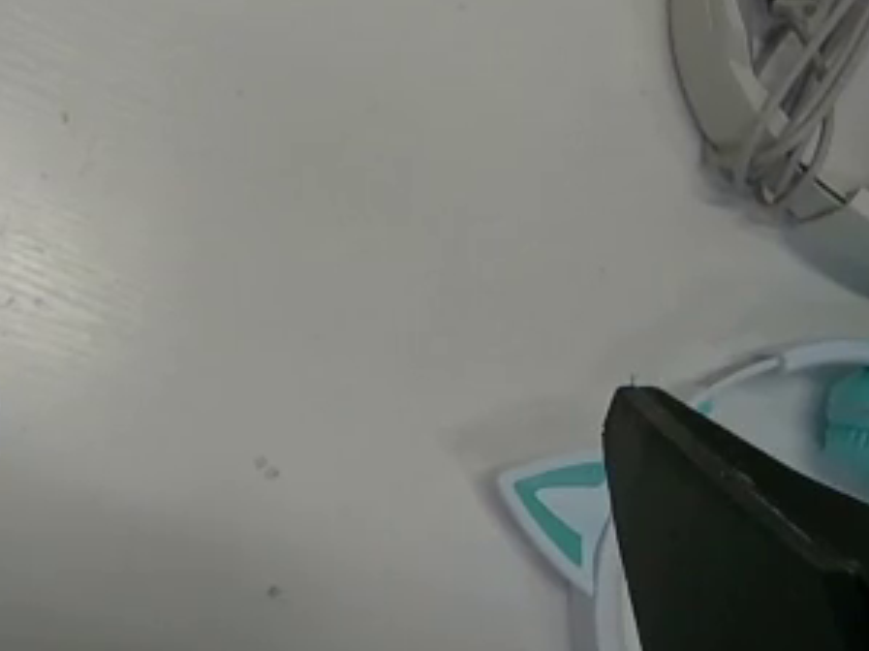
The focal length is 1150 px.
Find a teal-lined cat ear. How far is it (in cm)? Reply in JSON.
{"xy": [553, 495], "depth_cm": 38.7}
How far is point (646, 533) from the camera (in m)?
0.125
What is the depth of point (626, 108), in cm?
43.0
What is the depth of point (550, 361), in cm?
41.2
